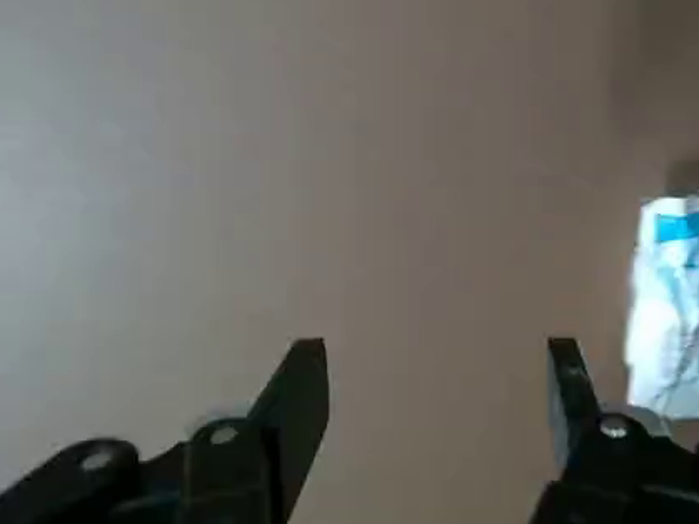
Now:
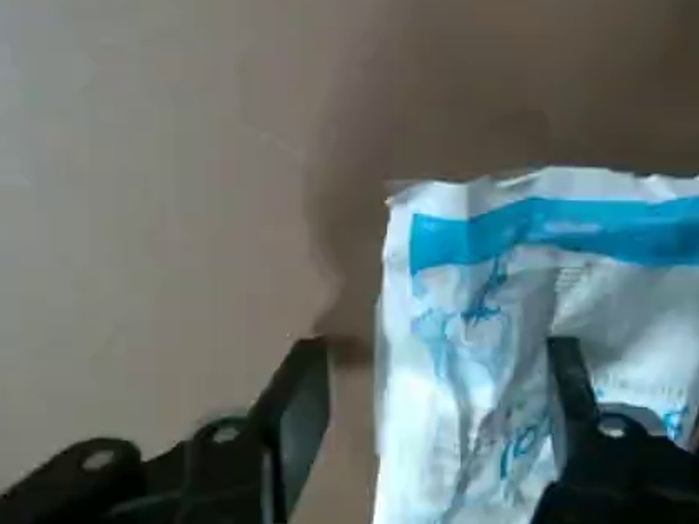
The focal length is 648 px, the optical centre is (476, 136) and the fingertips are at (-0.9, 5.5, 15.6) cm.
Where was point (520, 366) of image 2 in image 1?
out of view
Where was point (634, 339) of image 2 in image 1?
out of view
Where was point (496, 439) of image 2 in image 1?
out of view
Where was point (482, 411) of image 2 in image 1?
[693, 325]
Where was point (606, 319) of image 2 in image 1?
out of view
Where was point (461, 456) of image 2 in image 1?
[681, 349]
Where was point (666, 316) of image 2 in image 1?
out of view
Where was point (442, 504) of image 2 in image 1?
[670, 379]
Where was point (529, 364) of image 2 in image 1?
out of view
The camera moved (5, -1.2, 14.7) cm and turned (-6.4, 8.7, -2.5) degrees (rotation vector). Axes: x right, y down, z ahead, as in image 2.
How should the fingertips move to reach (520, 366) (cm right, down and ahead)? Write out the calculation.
Same point in image 1: out of view, so can't triangulate
Depth ≈ 13.8 cm
Right of the camera = (x - centre x) · depth / focal length = (520 - 476) · 13.8 / 648 = 0.9 cm
Down from the camera = (y - centre y) · depth / focal length = (366 - 136) · 13.8 / 648 = 4.9 cm
Offset = (right, down, depth) - fingertips = (0.9, 4.9, 13.8) - (-0.9, 5.5, 15.6) = (1.8, -0.6, -1.8) cm
Between the fingers? yes
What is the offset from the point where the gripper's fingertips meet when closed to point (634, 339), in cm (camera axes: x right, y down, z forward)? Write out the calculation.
Same point in image 1: out of view, so can't triangulate
Depth ≈ 14.8 cm
Right of the camera = (x - centre x) · depth / focal length = (634 - 476) · 14.8 / 648 = 3.6 cm
Down from the camera = (y - centre y) · depth / focal length = (339 - 136) · 14.8 / 648 = 4.6 cm
Offset = (right, down, depth) - fingertips = (3.6, 4.6, 14.8) - (-0.9, 5.5, 15.6) = (4.5, -0.9, -0.8) cm
Between the fingers? maybe
